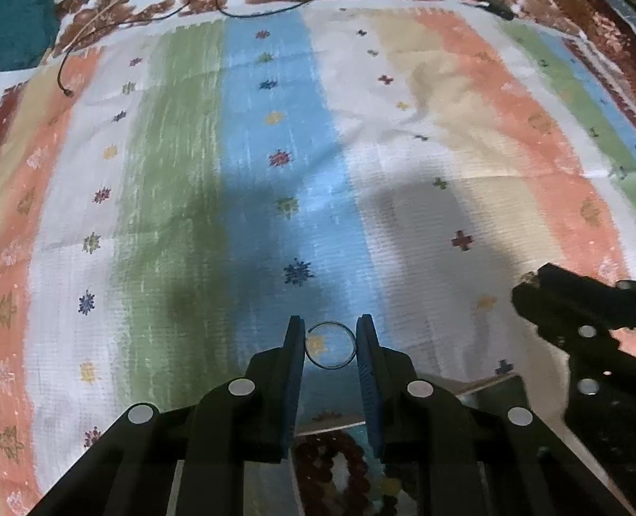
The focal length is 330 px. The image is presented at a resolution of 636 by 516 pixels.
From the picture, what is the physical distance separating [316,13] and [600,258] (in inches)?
20.56

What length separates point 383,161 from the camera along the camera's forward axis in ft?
0.96

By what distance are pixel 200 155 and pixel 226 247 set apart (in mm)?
107

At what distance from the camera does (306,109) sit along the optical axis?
323 millimetres

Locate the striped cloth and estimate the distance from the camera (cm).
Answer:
[194, 161], 29.5 cm

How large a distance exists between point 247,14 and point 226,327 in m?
0.48

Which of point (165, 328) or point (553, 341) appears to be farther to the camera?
point (165, 328)

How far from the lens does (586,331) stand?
9.3cm

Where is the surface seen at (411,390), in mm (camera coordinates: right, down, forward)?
(23, 34, 77)

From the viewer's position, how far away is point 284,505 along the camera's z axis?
0.18 m

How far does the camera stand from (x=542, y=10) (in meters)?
0.49

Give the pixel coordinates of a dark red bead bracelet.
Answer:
(324, 462)

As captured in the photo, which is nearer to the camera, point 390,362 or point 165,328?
point 390,362

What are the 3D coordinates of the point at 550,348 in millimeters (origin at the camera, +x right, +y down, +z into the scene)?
(195, 79, 222)

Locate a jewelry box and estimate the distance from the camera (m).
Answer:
(485, 389), 0.160 m

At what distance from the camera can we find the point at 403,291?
0.25 meters

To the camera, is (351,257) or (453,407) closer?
(453,407)

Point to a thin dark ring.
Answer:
(330, 325)

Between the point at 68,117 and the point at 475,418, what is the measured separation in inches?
20.30

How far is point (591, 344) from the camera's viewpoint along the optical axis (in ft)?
0.28

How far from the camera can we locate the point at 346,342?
9.16 inches
